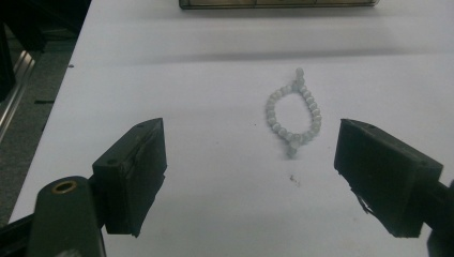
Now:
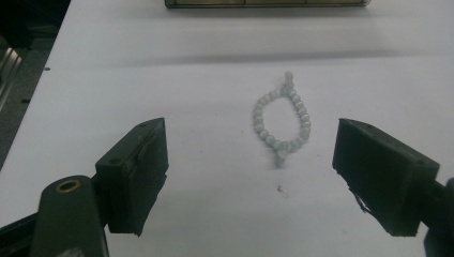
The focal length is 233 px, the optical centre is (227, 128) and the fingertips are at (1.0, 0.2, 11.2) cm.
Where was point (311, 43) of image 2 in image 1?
[320, 41]
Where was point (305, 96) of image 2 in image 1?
[316, 92]
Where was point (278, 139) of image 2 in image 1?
[290, 131]
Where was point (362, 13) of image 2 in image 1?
[370, 12]
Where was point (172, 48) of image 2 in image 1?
[187, 47]
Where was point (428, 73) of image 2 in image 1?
[437, 71]
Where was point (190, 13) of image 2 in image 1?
[202, 13]
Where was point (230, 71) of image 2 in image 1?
[243, 68]
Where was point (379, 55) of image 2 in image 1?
[387, 53]
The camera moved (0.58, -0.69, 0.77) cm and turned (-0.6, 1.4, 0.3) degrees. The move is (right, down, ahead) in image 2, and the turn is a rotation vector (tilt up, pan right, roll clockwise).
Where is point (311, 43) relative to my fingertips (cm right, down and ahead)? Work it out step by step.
In image 1: (320, 41)
Lens distortion: small
With the camera's turn undone = (320, 41) rotated by (0.6, -1.4, -0.3) degrees = (313, 39)
Parallax in y = 39 − 43 = -4 px, too small to triangulate
Estimated depth ≈ 22.5 cm
Right of the camera = (x − centre x) × depth / focal length = (311 − 227) × 22.5 / 233 = 8.1 cm
Down from the camera = (y − centre y) × depth / focal length = (43 − 128) × 22.5 / 233 = -8.2 cm
Offset = (right, down, depth) − fingertips = (8.1, -8.2, 22.5) − (1.0, 0.2, 11.2) = (7.1, -8.4, 11.3) cm
Would the fingertips close on that exact spot? no
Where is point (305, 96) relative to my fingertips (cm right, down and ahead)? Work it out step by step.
In image 1: (316, 92)
Lens distortion: small
With the camera's turn undone = (316, 92) rotated by (0.6, -1.4, -0.3) degrees = (309, 89)
Parallax in y = 89 − 96 = -7 px, too small to triangulate
Estimated depth ≈ 18.5 cm
Right of the camera = (x − centre x) × depth / focal length = (305 − 227) × 18.5 / 233 = 6.2 cm
Down from the camera = (y − centre y) × depth / focal length = (96 − 128) × 18.5 / 233 = -2.5 cm
Offset = (right, down, depth) − fingertips = (6.2, -2.5, 18.5) − (1.0, 0.2, 11.2) = (5.2, -2.7, 7.3) cm
Would the fingertips close on that exact spot? no
